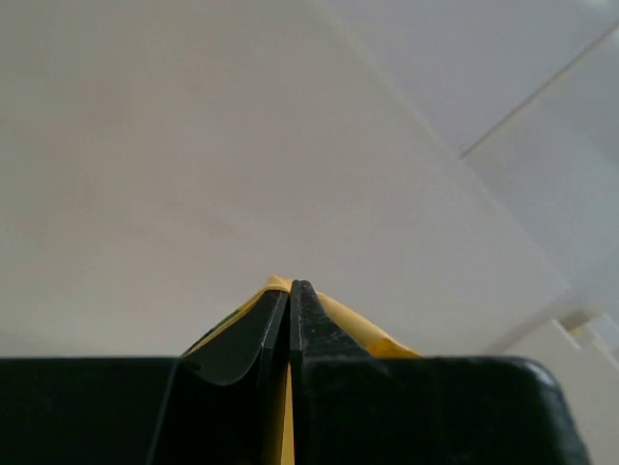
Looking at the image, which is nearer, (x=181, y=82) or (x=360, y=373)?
(x=360, y=373)

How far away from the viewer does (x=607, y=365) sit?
78.5 centimetres

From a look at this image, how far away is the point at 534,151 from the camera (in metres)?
0.553

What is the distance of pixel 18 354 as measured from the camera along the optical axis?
521mm

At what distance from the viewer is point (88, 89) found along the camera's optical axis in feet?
1.103

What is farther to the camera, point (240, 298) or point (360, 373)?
point (240, 298)

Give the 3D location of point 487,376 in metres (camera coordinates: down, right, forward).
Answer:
(0.011, 0.014, 0.033)

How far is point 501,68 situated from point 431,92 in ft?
0.274

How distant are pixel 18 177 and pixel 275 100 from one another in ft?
0.798

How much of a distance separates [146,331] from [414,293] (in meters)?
0.420

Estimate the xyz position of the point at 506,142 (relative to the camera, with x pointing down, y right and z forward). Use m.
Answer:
(-0.113, 0.249, 0.528)

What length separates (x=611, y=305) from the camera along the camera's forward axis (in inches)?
37.92

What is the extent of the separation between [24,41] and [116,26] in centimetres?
6.6

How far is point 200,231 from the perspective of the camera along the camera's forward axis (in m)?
0.471

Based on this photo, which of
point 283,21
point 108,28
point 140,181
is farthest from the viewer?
point 140,181

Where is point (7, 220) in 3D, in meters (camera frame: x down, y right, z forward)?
(-0.012, -0.292, 0.394)

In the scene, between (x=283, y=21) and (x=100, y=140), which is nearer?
(x=283, y=21)

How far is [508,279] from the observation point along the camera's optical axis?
75.0 centimetres

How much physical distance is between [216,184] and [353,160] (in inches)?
5.97

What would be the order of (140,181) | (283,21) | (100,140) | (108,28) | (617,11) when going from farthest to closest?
(617,11) → (140,181) → (100,140) → (283,21) → (108,28)

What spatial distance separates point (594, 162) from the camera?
604 millimetres

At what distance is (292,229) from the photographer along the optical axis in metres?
0.508

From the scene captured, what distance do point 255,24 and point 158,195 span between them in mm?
191
